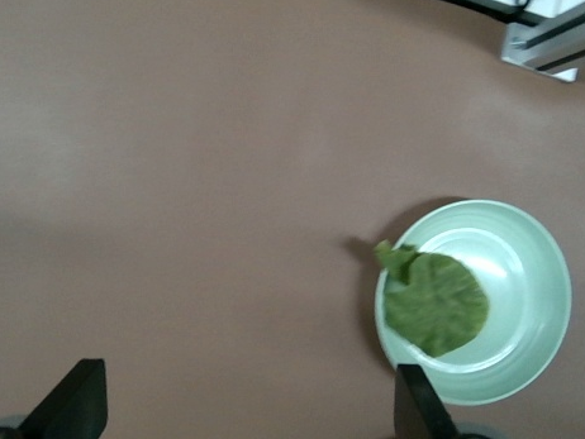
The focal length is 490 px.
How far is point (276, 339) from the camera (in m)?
0.471
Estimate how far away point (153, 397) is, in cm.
45.7
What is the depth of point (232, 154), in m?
0.463
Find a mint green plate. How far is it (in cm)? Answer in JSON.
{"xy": [513, 256], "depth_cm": 49.0}
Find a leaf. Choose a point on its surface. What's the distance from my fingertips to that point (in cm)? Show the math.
Where the fingertips would meet: pixel (251, 386), depth ≈ 16.4 cm
Leaf: pixel (440, 310), depth ≈ 47.6 cm
Ahead = object depth - fingertip depth = 47.6 - 16.4 = 31.2 cm
Right of the fingertips ≈ 16.3 cm
Down from the fingertips ≈ 4.4 cm
Total distance = √(ahead² + right² + down²) = √(31.2² + 16.3² + 4.4²) = 35.5 cm
